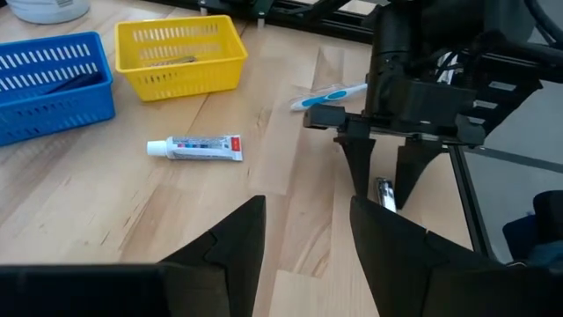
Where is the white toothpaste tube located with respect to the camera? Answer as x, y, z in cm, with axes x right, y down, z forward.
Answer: -11.0, -1.4, 30.5
